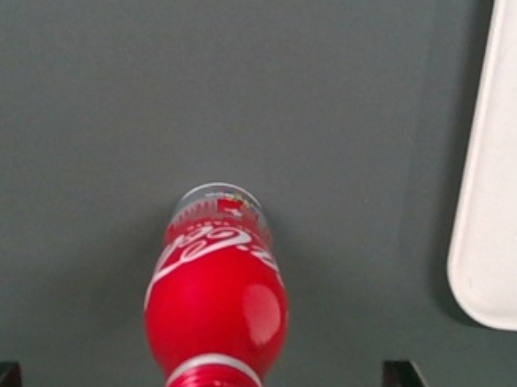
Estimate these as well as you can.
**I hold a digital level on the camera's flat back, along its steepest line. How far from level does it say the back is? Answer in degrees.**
15

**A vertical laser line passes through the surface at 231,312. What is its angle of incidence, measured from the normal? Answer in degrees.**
52

